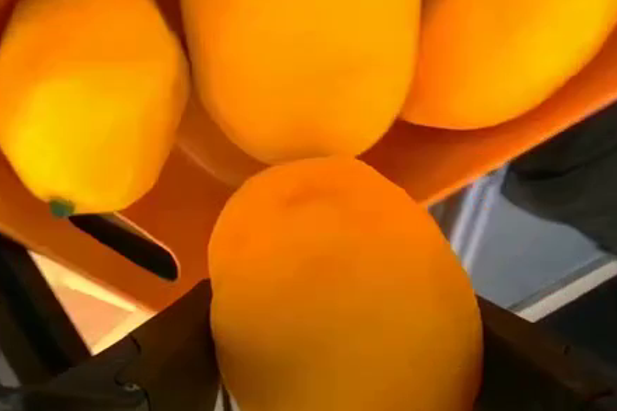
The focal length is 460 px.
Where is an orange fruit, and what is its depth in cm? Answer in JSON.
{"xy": [303, 28], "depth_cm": 10.2}
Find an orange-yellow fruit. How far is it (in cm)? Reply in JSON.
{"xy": [347, 330], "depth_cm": 7.0}
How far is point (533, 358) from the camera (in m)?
0.067
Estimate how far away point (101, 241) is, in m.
0.155
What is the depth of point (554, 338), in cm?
7.2
